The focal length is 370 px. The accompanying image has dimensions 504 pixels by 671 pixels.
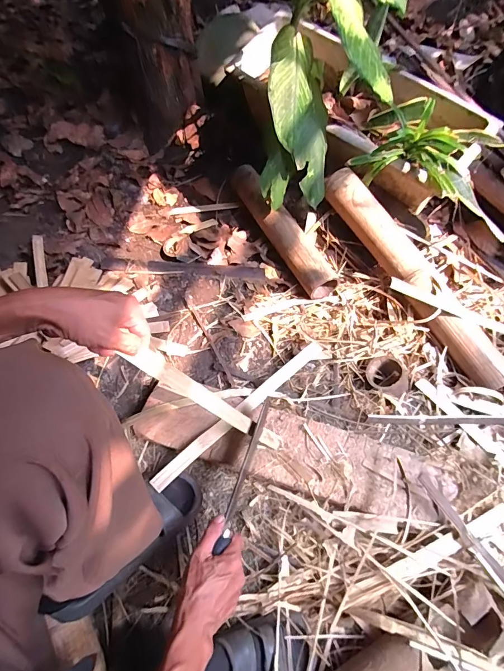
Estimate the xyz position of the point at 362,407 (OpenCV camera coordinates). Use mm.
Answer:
(214, 139, 713)

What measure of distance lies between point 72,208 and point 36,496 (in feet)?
3.13

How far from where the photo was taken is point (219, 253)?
919mm

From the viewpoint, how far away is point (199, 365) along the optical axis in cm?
75.9

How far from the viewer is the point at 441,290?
745mm

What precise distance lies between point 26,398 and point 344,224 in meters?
0.84

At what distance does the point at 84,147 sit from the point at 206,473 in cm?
106.0

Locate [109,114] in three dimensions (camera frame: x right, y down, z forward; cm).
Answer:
(-46.5, -72.5, 121.2)

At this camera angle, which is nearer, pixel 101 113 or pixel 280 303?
pixel 280 303

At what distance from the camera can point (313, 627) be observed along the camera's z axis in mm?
552

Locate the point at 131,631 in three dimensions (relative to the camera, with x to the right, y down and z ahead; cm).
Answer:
(-18.0, 44.1, 55.2)

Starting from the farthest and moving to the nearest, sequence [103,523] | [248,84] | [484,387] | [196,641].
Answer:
[248,84] > [484,387] > [196,641] > [103,523]

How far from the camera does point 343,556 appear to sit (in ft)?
1.92

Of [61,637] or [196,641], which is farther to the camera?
[61,637]

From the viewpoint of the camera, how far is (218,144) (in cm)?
110.3

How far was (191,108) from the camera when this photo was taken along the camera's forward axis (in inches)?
41.17

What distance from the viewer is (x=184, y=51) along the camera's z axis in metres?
0.88

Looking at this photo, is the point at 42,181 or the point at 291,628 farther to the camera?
the point at 42,181

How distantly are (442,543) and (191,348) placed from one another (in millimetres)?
553

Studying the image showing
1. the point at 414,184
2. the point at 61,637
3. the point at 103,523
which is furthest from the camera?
the point at 414,184

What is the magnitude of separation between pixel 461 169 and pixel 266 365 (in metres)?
0.58

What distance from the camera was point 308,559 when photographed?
0.59 metres

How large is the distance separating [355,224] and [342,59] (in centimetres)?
45.6
